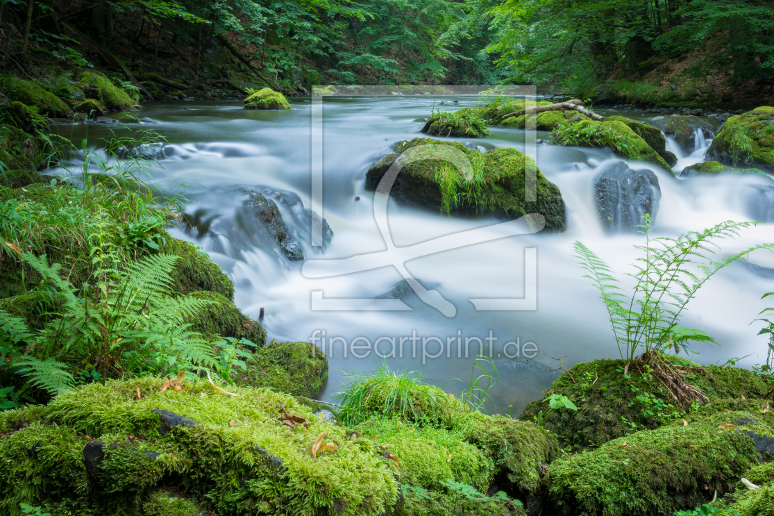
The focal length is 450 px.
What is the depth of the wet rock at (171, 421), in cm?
134.0
